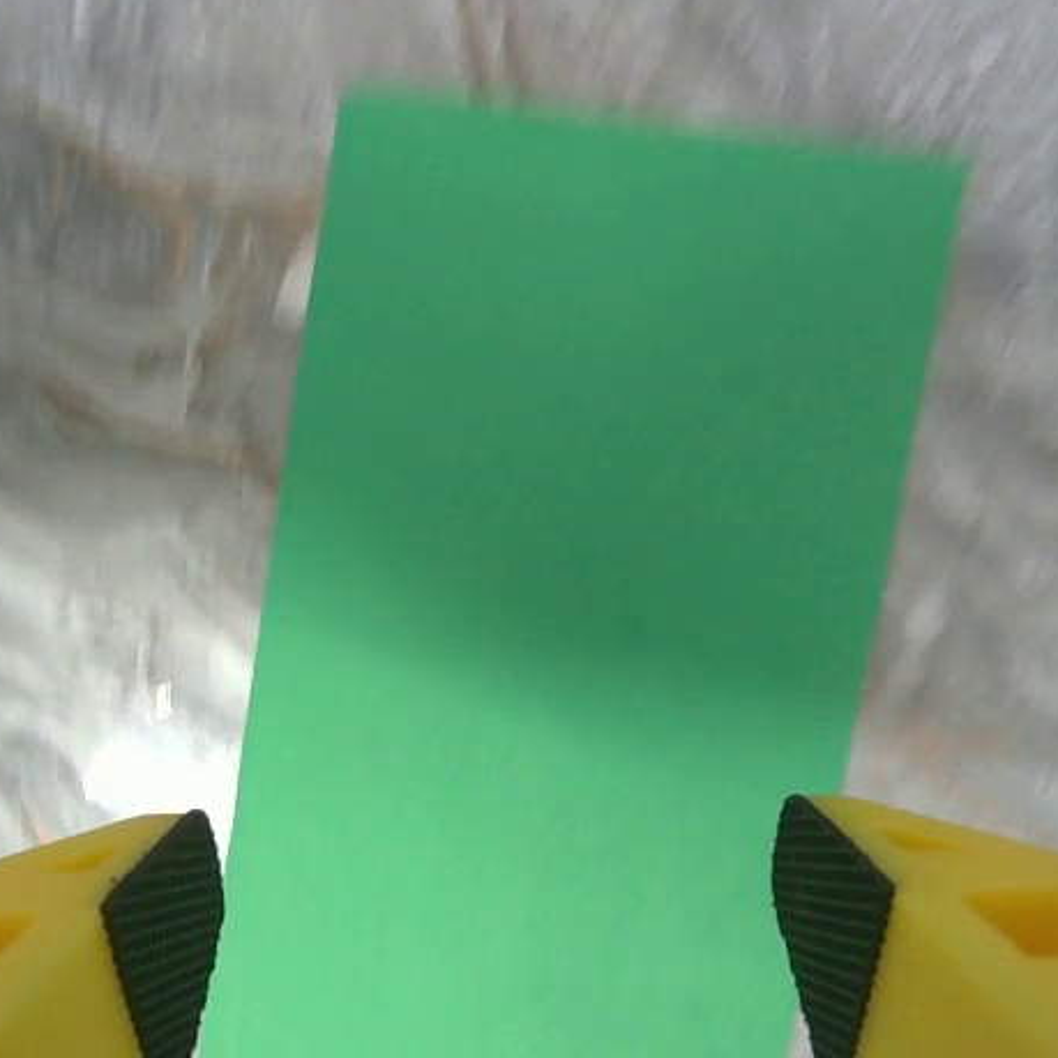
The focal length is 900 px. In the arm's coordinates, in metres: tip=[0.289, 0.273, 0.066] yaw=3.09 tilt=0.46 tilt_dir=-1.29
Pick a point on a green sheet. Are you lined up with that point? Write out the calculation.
Green sheet: pixel (611, 376)
Where the gripper would land: (544, 721)
Offset right in the image ~ 0.011 m
Offset up in the image ~ 0.055 m
Image right, in the arm's axes = (cos(yaw), sin(yaw)) = (cos(3.09), sin(3.09)) = (-0.999, 0.052)
Image up, in the arm's axes = (-sin(yaw), cos(yaw)) = (-0.052, -0.999)
Move = offset right * image right + offset up * image up = 0.011 * (-0.999, 0.052) + 0.055 * (-0.052, -0.999) = (-0.014, -0.054) m
Target = tip + move = (0.289, 0.273) + (-0.014, -0.054) = (0.275, 0.219) m
Distance to move = sqrt((-0.014)**2 + (-0.054)**2) = 0.056 m
Lined up (within 0.02 m)? 0.056 >= 0.02, so no
